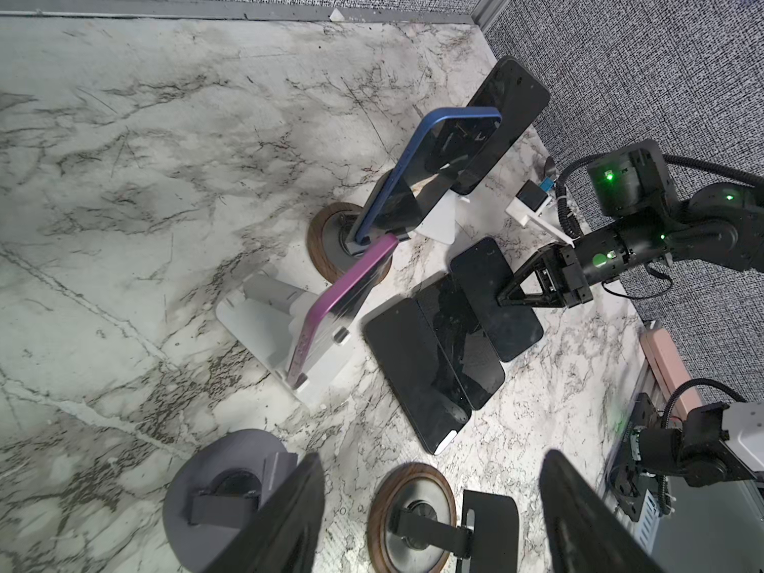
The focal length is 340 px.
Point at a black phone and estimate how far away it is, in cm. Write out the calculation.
Position in the image: (442, 301)
Edge pixels: (433, 283), (491, 395)
Size in the image = √((491 − 433)² + (395 − 283)²) = 126 px
Physical size ≈ 14.4 cm
Depth = focal length × physical size ÷ size in the image = 340 × 14.4 ÷ 126 = 38.9 cm
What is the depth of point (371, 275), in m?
0.210
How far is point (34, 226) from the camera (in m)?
0.232
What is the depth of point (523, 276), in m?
0.422
